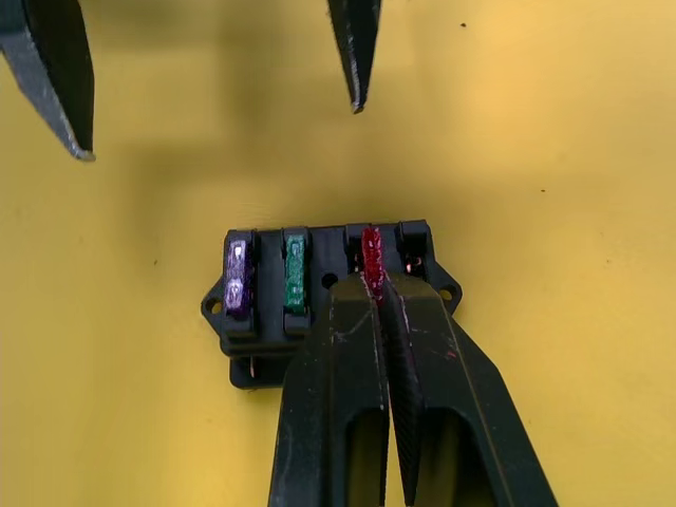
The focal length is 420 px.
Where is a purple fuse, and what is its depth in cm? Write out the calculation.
Position in the image: (238, 268)
Opposite edges: (236, 317), (238, 240)
Span in the image = sqrt((238 - 236)^2 + (317 - 240)^2) = 77 px
Real span ≈ 2.3 cm
Distance = focal length * real span / span in the image = 420 * 2.3 / 77 = 12.5 cm
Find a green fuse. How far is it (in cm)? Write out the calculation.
Position in the image: (294, 295)
Opposite edges: (295, 235), (295, 314)
Span in the image = 314 - 235 = 79 px
Real span ≈ 2.4 cm
Distance = focal length * real span / span in the image = 420 * 2.4 / 79 = 12.8 cm
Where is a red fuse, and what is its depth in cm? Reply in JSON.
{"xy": [372, 243], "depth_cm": 10.6}
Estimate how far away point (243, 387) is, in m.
0.12
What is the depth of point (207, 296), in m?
0.13
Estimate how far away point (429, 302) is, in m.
0.08
